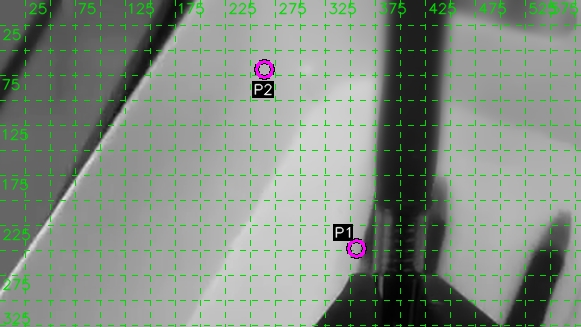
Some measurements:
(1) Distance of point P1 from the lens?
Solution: 19.2 cm.
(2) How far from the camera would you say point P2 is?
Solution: 18.3 cm.
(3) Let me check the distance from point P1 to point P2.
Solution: 7.3 cm.
